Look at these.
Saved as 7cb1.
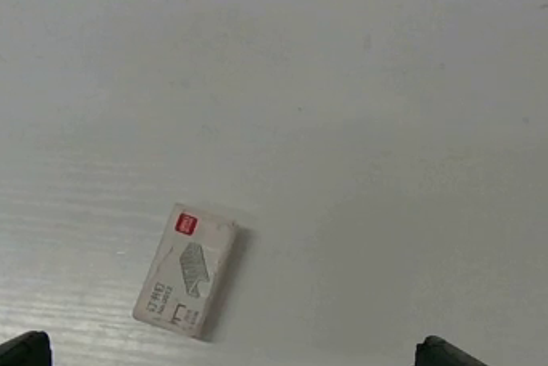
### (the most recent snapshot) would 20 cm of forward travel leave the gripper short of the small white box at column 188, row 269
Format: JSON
{"result": false}

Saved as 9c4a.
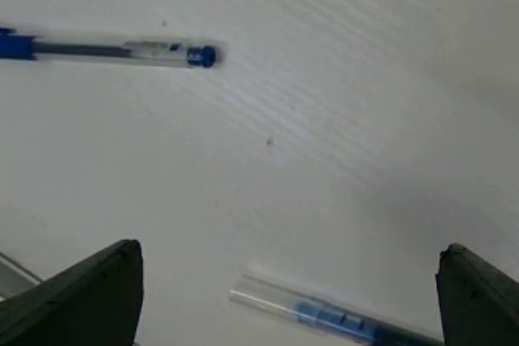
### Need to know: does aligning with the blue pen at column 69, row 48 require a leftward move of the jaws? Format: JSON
{"result": true}

